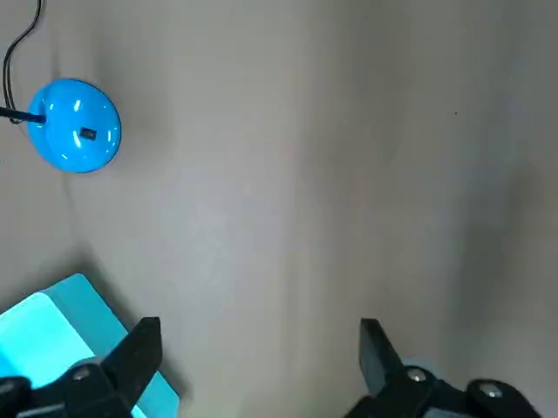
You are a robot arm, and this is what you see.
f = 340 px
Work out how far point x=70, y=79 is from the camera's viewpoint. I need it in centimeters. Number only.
51.0
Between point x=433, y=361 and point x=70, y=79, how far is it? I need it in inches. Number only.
30.6
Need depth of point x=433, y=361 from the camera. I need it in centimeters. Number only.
62.0
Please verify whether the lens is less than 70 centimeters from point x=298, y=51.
Yes.
